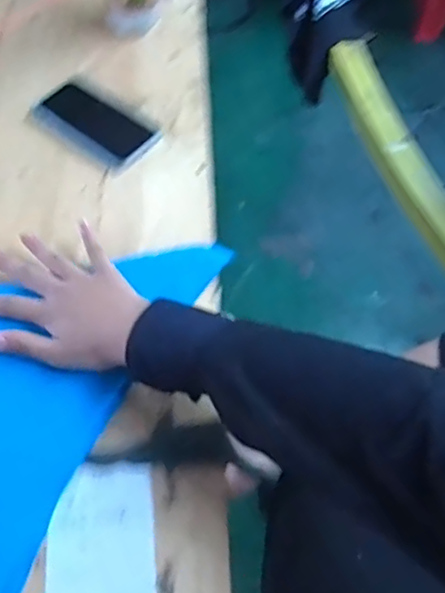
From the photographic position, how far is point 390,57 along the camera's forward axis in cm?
199.9

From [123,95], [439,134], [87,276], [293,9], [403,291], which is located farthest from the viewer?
[439,134]

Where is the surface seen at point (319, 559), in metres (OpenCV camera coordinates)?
(0.082, 0.223, 0.528)

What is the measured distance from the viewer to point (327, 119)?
1.629 metres

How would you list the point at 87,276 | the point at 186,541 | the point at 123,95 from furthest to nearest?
the point at 123,95 → the point at 87,276 → the point at 186,541

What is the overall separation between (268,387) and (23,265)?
26.8 centimetres

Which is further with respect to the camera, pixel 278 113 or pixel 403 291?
pixel 278 113

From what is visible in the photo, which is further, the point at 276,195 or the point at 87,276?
the point at 276,195

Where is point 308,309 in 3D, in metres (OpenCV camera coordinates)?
(0.207, 0.031, 1.445)

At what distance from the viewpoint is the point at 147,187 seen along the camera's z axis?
2.005ft

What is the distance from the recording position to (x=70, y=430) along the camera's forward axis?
46.9cm

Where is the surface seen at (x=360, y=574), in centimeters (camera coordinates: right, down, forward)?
(11.4, 22.8, 51.2)

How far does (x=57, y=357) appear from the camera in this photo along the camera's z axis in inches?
18.93

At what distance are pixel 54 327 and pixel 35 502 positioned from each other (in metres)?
0.135

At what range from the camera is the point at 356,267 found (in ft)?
5.072

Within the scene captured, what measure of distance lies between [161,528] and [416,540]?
182 millimetres

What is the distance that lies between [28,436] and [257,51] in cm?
168.5

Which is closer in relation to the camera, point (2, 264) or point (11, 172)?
point (2, 264)

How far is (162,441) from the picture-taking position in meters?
0.502

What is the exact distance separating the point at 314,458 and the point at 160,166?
0.357 m

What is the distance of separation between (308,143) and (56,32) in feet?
3.610

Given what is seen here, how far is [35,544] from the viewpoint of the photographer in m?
0.447

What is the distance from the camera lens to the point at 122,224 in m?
0.586
